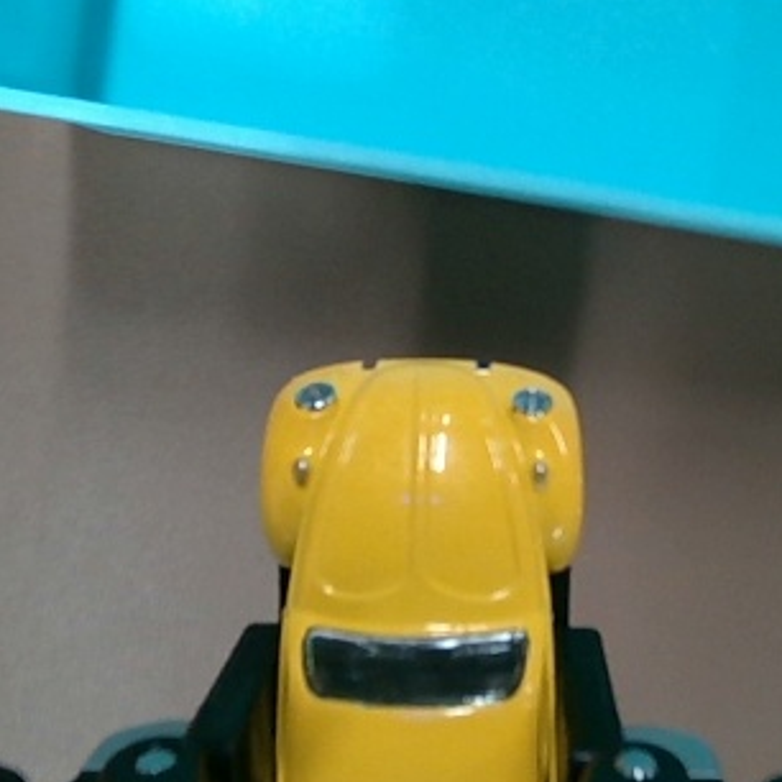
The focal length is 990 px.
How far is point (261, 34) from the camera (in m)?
0.28
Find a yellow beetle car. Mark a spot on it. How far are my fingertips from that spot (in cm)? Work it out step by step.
Where the fingertips would meet: pixel (426, 683), depth ≈ 16.4 cm
Yellow beetle car: pixel (420, 479), depth ≈ 13.9 cm
Ahead = object depth - fingertip depth = 13.9 - 16.4 = -2.5 cm
Right of the fingertips ≈ 0.1 cm
Down from the fingertips ≈ -3.8 cm
Straight-line distance = sqrt(ahead^2 + right^2 + down^2) = sqrt((-2.5)^2 + 0.1^2 + (-3.8)^2) = 4.5 cm
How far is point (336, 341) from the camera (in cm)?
29.1
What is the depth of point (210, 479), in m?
0.29
